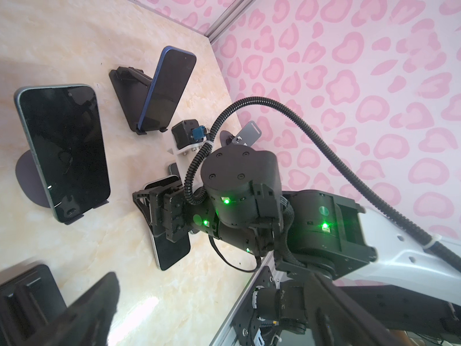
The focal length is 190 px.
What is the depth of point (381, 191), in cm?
56.7
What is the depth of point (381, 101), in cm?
51.9
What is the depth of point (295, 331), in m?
0.386
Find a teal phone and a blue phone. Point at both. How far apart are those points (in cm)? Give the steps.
Teal phone: at (62, 150), depth ≈ 20.7 cm
Blue phone: at (167, 90), depth ≈ 32.8 cm
Difference across the image ≈ 13.7 cm
Depth difference = 32.8 - 20.7 = 12.1 cm
Total distance = √(difference across the image² + depth difference²) = √(13.7² + 12.1²) = 18.3 cm
